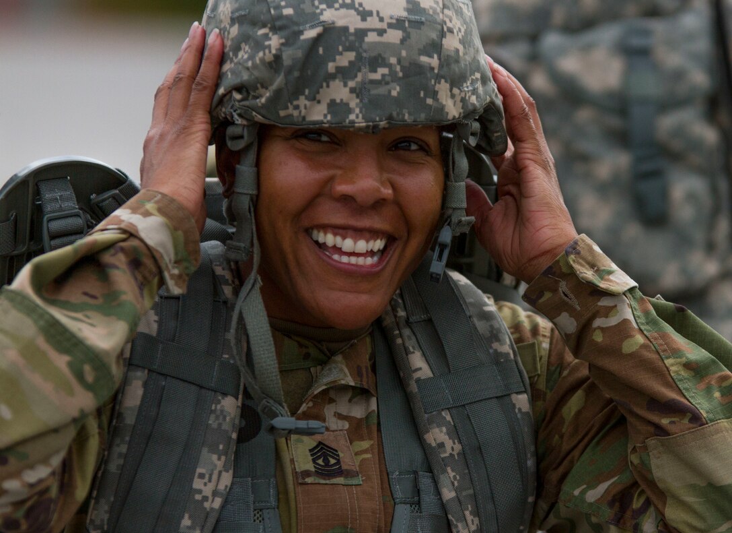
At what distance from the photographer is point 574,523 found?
275 cm

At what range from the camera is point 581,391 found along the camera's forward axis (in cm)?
277

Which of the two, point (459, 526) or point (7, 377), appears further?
point (459, 526)

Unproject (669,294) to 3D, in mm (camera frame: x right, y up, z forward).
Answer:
(1689, -157, 5859)

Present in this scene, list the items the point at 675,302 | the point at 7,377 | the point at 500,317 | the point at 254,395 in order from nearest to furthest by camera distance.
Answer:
1. the point at 7,377
2. the point at 254,395
3. the point at 500,317
4. the point at 675,302

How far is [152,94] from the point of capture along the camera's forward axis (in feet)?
31.6

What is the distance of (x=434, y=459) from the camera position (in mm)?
2613

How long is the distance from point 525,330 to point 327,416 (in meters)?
0.65

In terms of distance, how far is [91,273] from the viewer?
224 cm

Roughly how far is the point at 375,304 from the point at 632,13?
3.94 metres

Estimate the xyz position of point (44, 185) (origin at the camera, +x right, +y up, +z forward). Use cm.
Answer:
(-80, 20, 261)

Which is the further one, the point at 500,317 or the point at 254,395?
the point at 500,317

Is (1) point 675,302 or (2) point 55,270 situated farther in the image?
(1) point 675,302

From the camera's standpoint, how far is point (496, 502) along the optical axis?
2.62 metres

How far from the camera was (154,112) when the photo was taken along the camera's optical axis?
2.61 m

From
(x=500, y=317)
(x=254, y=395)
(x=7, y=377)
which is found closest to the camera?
(x=7, y=377)

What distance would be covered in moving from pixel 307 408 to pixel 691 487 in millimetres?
942

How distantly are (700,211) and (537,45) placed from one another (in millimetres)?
1303

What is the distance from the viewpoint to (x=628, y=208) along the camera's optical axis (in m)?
5.89

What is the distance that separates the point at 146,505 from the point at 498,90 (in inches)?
55.4

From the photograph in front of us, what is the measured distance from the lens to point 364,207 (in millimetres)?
2525

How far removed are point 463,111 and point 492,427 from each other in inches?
31.3

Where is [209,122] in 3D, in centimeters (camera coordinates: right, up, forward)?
(-38, 35, 257)
